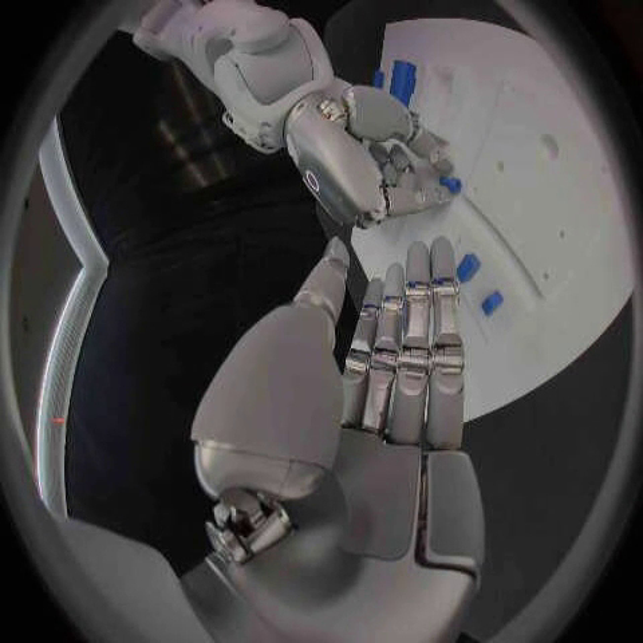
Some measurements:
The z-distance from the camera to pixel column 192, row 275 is 844 millimetres.
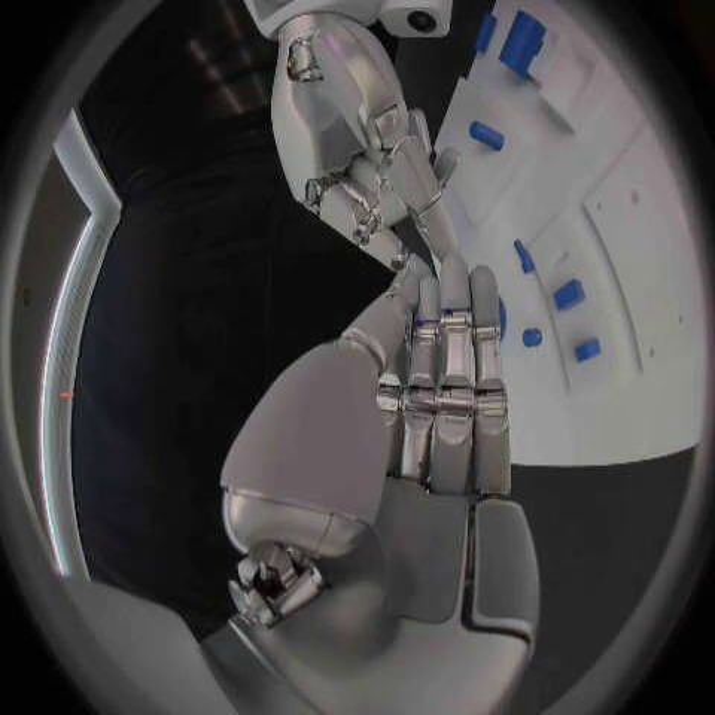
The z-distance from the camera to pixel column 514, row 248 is 153 millimetres.
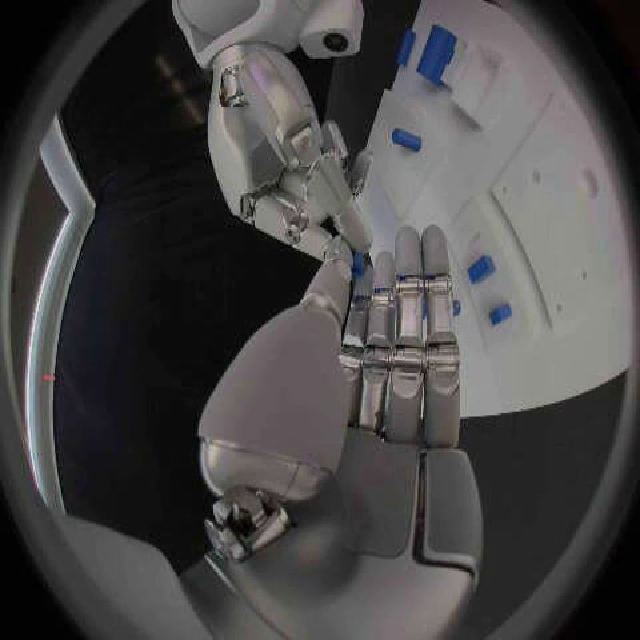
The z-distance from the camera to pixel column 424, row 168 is 166 millimetres.
